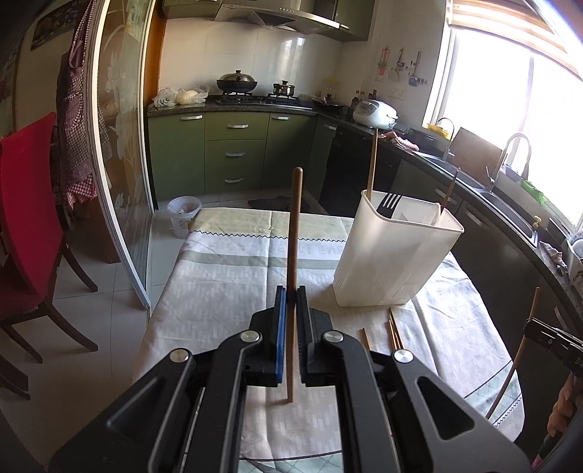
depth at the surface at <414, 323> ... 29 cm
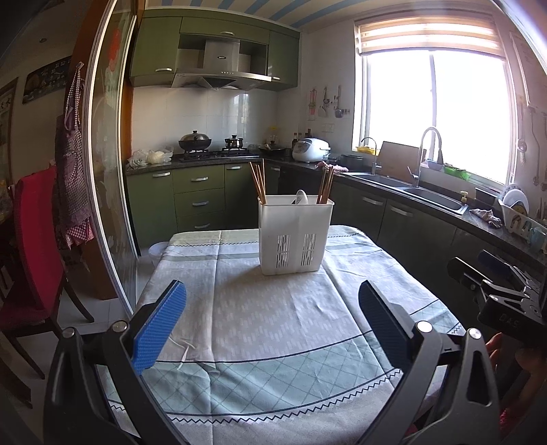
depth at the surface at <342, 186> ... 121 cm
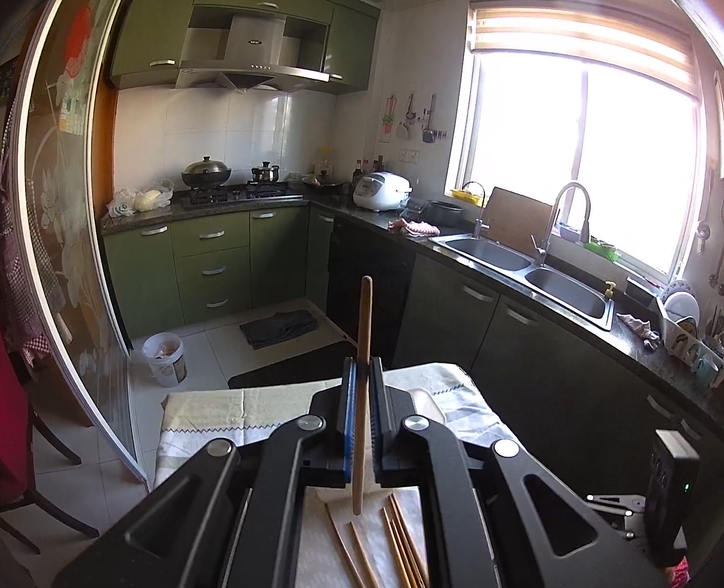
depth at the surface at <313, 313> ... 200 cm
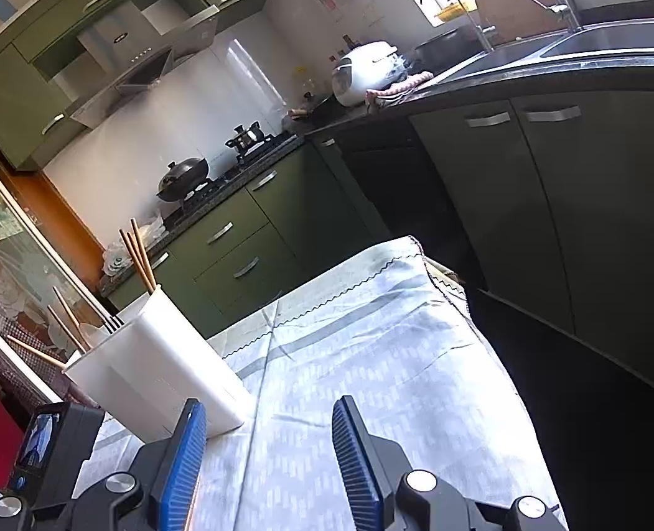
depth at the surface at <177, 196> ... 189 cm
